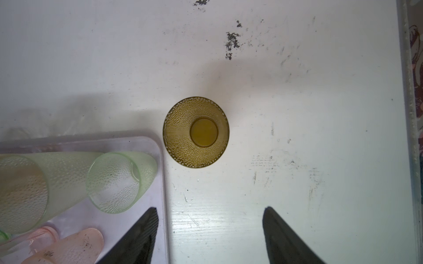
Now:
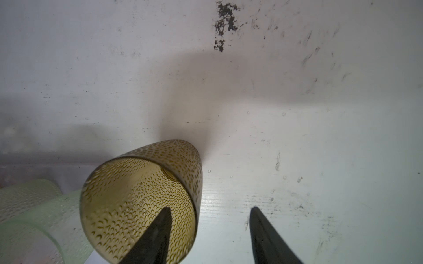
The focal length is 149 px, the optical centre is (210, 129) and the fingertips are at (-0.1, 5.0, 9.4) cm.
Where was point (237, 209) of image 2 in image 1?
[246, 167]
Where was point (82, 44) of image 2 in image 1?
[140, 58]
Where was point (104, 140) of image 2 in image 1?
[150, 120]
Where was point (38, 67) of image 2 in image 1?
[107, 73]
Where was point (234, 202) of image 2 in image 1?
[244, 161]
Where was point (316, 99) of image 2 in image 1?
[292, 86]
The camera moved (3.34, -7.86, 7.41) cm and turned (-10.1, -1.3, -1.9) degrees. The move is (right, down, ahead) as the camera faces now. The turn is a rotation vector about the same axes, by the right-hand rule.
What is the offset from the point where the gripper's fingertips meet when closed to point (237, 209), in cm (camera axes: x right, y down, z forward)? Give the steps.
Same point in image 1: (246, 167)
Lens distortion: small
With the camera's turn undone = (246, 167) rotated by (10.1, 1.3, 1.9) degrees = (248, 141)
Disparity in y = 141 − 209 = -68 px
Pixels from centre = 141 − 129 = 12 px
Depth = (focal length × move down − pixels from centre × move ahead) ÷ disparity = (149 × (-7.86) − 12 × 7.41) ÷ (-68) = (-1171.14 − 88.92) ÷ (-68) = -1260.06 ÷ (-68) = 18.5 cm
Right of the camera ≈ 3.3 cm
Down from the camera ≈ 9.4 cm
From the fingertips = (right, down, depth) − fingertips = (3.3, 9.4, 18.5) − (-0.1, 5.0, 9.4) = (3.4, 4.4, 9.1) cm
If I closed now, would that point be between the fingertips? no
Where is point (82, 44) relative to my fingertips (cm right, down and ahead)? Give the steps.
Same point in image 1: (140, 58)
Lens distortion: small
With the camera's turn undone = (140, 58) rotated by (10.1, 1.3, 1.9) degrees = (140, 21)
Disparity in x = 140 − 82 = 58 px
Pixels from centre = 140 − 210 = -70 px
Depth = (focal length × move right − pixels from centre × move ahead) ÷ disparity = (149 × 3.34 − (-70) × 7.41) ÷ 58 = (497.66 − (-518.7)) ÷ 58 = 1016.36 ÷ 58 = 17.5 cm
Right of the camera ≈ -15.1 cm
Down from the camera ≈ -9.4 cm
From the fingertips = (right, down, depth) − fingertips = (-15.1, -9.4, 17.5) − (-0.1, 5.0, 9.4) = (-15.0, -14.4, 8.1) cm
If I closed now, would that point be between the fingertips? no
